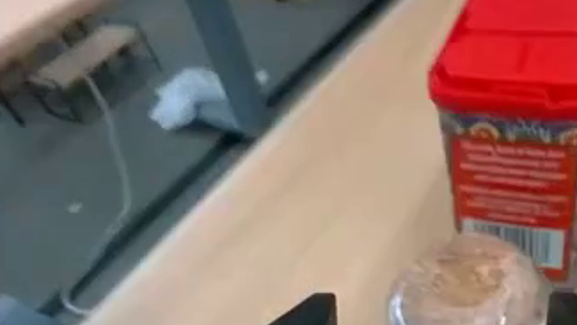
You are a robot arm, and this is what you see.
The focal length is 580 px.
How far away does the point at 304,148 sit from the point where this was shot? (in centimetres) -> Roughly 28.1 cm.
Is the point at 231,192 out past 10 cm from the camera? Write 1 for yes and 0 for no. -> 1
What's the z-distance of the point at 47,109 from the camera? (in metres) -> Roughly 2.556 m.
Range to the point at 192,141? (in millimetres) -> Roughly 2098 mm.
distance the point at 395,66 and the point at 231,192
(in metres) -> Roughly 0.113 m.
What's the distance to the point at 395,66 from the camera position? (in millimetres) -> Roughly 311 mm.
